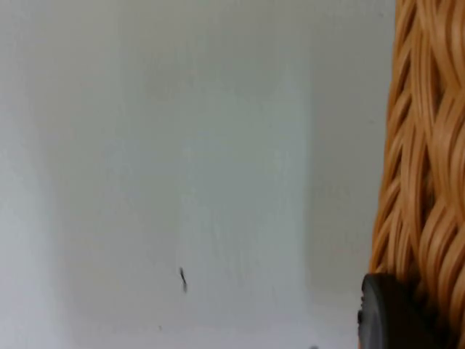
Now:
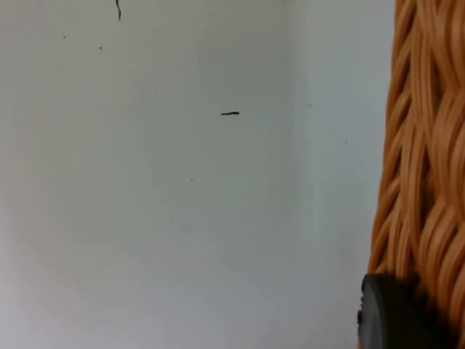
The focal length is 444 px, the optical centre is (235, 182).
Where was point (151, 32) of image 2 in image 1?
[212, 288]
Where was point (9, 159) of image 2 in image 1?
out of view
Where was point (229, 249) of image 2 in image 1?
out of view
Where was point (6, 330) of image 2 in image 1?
out of view
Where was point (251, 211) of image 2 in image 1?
out of view
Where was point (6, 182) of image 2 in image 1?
out of view
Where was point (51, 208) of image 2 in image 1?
out of view
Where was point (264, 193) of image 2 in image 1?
out of view
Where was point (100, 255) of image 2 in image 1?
out of view
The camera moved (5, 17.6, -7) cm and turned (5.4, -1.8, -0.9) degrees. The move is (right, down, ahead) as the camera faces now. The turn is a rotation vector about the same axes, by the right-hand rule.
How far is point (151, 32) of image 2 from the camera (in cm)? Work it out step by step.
Match in image 1: (212, 288)
Lens distortion: small
Without the rotation = (212, 288) rotated by (-5.4, 1.8, 0.9) degrees = (223, 333)
Disparity in y = 333 − 32 = 301 px
Pixels from centre = 333 − 182 = 151 px
Depth = (focal length × move down − pixels from centre × move ahead) / disparity = (444 × 17.6 − 151 × (-7)) / 301 = (7814.4 − (-1057)) / 301 = 8871.4 / 301 = 29.5 cm
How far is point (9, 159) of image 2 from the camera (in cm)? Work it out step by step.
Match in image 1: out of view, so can't triangulate
Depth ≈ 28.1 cm
